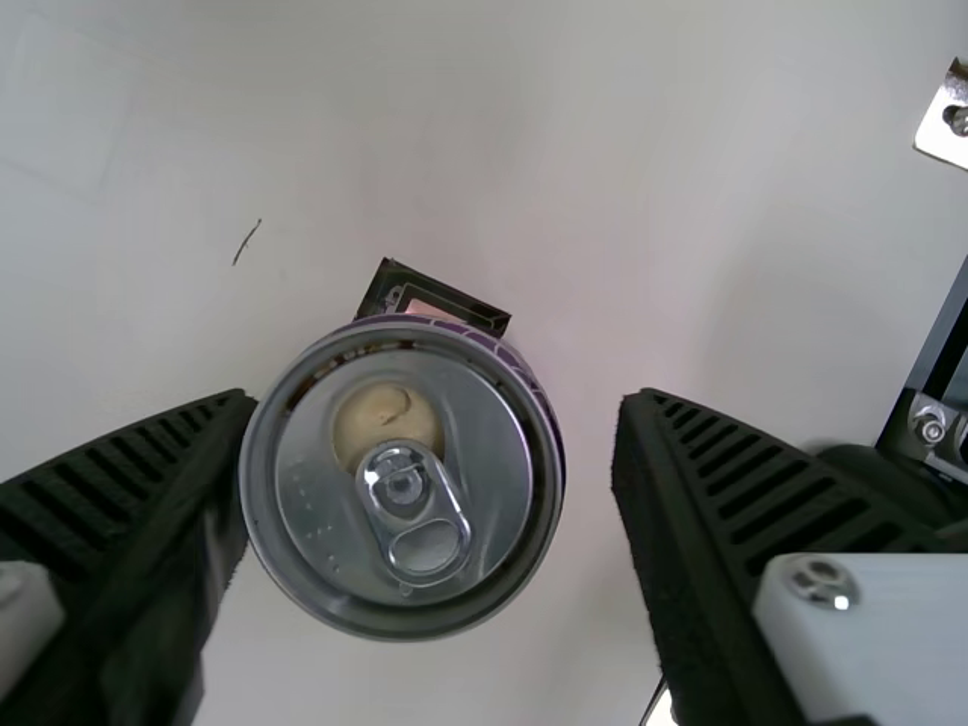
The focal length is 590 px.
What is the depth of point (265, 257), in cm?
24.9
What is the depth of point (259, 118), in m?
0.24
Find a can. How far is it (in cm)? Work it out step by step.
Location: (401, 460)
Edges: (402, 315), (402, 640)
Size in pixels = 640 - 315 = 325 px
True size ≈ 5.7 cm
Distance = focal length × true size / size in pixels = 590 × 5.7 / 325 = 10.3 cm
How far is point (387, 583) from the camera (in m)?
0.10
